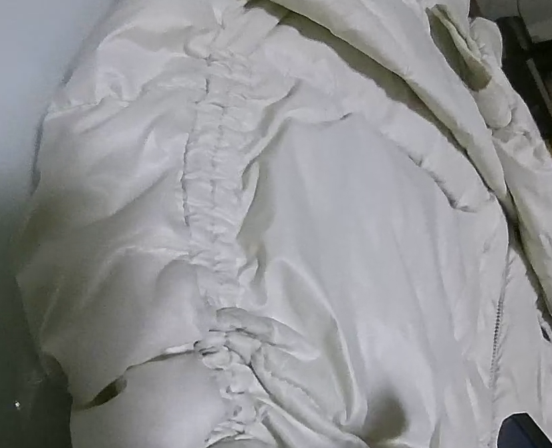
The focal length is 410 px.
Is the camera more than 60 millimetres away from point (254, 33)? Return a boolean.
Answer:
true
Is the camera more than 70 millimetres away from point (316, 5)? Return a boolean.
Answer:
true
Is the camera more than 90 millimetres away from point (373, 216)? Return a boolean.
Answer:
true
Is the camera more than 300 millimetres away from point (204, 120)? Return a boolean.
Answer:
false
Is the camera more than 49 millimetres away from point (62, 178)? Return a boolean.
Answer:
true
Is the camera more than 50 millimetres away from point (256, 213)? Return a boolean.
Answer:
true
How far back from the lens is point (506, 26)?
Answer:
The camera is 1576 millimetres from point (506, 26).
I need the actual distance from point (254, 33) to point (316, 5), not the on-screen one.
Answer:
It comes to 25 millimetres.
